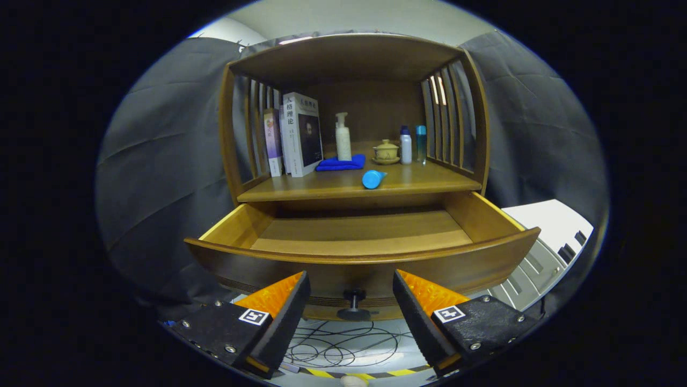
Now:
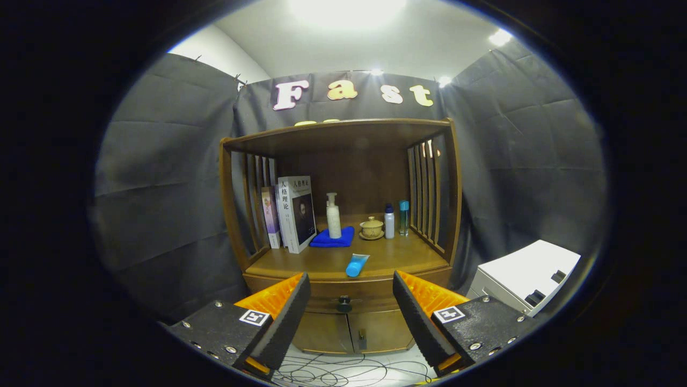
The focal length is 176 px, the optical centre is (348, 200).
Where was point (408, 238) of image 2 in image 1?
[426, 166]
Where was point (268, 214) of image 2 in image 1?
[269, 136]
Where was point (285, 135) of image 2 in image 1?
[291, 50]
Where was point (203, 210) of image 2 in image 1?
[201, 158]
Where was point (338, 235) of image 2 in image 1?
[348, 158]
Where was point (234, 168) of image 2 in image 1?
[235, 115]
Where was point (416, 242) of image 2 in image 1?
[437, 168]
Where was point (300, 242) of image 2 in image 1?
[305, 164]
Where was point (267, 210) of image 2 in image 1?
[269, 132]
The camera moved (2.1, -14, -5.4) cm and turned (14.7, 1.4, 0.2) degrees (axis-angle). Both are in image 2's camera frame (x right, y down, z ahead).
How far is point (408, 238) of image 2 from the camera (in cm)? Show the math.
In image 1: (426, 166)
Lens distortion: too large to triangulate
Estimated depth ≈ 56.8 cm
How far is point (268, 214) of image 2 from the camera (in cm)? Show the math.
In image 1: (269, 136)
Lens distortion: too large to triangulate
Estimated depth ≈ 53.0 cm
